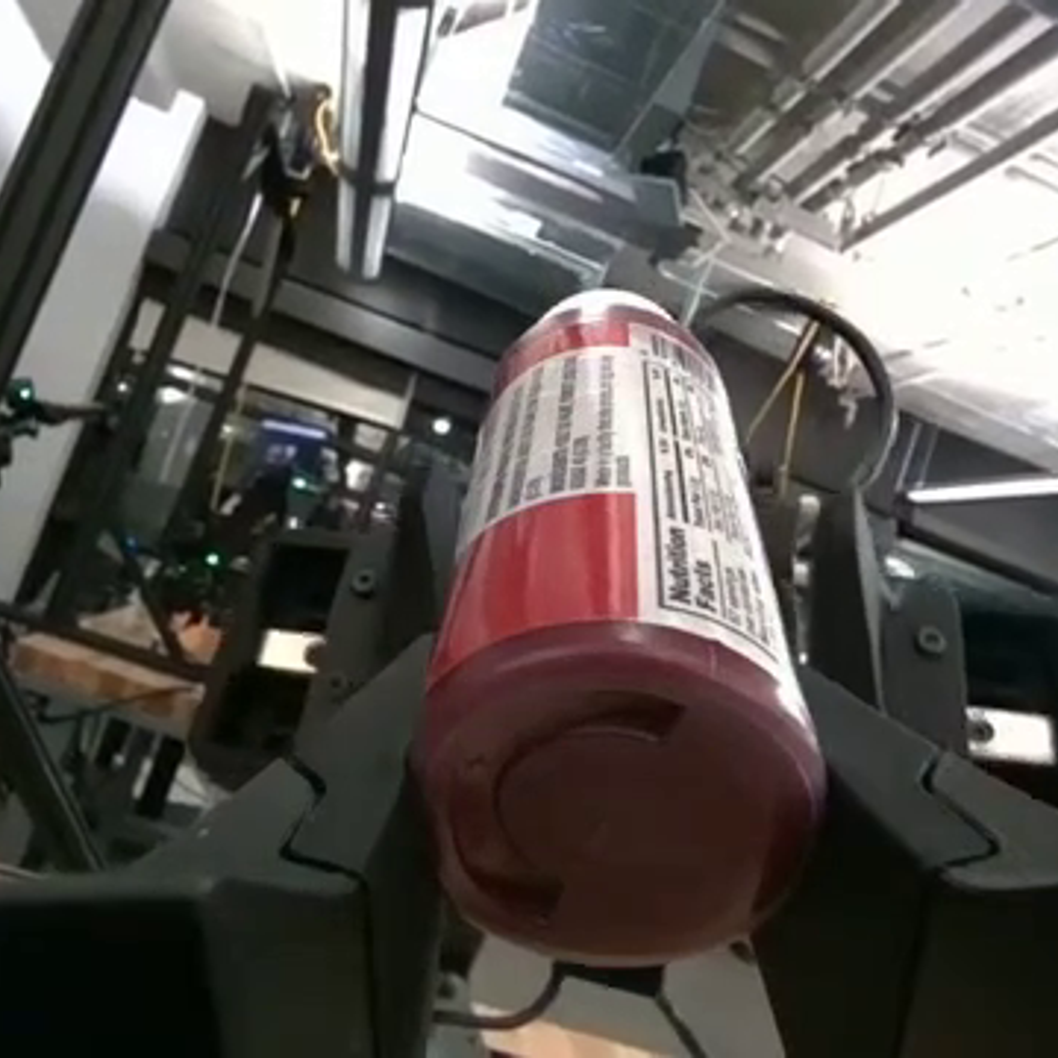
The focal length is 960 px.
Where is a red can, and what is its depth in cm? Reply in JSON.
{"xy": [615, 745], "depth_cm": 7.4}
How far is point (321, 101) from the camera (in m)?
3.626
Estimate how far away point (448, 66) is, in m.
3.416
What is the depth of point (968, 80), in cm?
285.0
